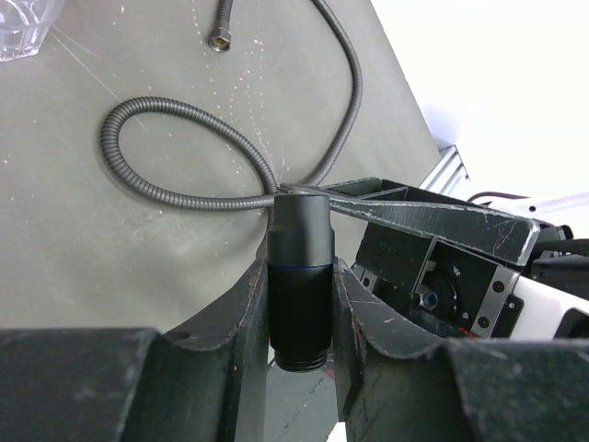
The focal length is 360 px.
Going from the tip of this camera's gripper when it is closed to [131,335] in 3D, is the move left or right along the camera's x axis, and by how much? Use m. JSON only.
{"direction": "left", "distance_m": 0.019}

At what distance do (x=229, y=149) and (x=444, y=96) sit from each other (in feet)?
1.714

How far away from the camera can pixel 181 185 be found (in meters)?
0.349

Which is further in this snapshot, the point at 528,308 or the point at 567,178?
the point at 567,178

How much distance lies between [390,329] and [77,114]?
0.322 metres

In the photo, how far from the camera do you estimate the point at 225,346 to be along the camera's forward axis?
2.59 inches

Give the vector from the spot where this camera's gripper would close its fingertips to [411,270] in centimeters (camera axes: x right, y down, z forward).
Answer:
(6.5, 0.9, 6.1)

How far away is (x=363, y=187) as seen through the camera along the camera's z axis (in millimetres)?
230

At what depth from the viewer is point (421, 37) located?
683mm

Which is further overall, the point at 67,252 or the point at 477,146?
the point at 477,146

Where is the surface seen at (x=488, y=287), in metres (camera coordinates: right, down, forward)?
(0.100, 0.035, 0.189)

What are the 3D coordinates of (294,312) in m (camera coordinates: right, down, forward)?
(-0.001, 0.032, 0.126)

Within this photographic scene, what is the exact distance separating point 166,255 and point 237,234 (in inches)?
3.16

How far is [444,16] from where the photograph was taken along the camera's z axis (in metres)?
0.642

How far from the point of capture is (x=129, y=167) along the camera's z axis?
315 mm

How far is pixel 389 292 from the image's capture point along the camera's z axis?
234 mm

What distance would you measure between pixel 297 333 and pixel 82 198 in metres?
0.248

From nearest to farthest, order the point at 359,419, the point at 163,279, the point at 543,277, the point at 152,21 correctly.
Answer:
the point at 359,419 < the point at 543,277 < the point at 163,279 < the point at 152,21

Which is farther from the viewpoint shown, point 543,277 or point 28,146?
point 28,146

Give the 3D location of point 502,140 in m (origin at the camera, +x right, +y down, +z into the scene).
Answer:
(0.403, -0.161, 0.705)

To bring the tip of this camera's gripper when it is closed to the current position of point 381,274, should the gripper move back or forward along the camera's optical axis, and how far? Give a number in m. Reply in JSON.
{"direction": "forward", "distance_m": 0.077}

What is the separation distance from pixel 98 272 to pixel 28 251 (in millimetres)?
49

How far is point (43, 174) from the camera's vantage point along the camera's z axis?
0.275 metres

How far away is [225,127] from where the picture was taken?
0.388 meters

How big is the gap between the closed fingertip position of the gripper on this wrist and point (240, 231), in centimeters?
24.3

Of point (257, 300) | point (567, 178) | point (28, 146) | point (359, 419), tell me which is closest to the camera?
point (359, 419)

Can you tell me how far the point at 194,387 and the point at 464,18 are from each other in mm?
755
